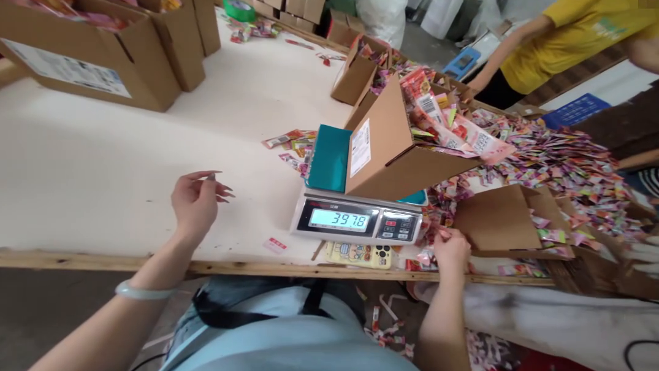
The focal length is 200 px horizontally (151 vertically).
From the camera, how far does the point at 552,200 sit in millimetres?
428

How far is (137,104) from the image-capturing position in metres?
0.438

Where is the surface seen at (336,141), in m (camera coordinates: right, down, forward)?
(0.017, -0.129, 0.426)

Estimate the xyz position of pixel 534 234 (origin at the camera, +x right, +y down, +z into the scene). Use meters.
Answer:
(0.404, 0.128, 0.350)

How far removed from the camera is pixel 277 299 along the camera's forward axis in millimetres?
339

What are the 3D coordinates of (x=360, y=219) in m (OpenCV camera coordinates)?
(0.065, 0.090, 0.390)

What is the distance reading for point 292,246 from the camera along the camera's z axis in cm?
39.5

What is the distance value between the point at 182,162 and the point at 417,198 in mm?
504

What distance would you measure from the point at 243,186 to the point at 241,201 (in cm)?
4.5

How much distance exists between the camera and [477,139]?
214mm

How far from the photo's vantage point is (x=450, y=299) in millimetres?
345

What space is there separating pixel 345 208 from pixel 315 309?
221mm

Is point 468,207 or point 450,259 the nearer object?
point 450,259

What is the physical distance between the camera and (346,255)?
1.322 feet

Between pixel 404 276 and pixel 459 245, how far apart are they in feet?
0.468

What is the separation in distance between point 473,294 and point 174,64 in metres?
1.293

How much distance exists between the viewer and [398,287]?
3.447 ft

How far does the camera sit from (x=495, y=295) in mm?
658

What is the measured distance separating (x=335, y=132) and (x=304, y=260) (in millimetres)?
361
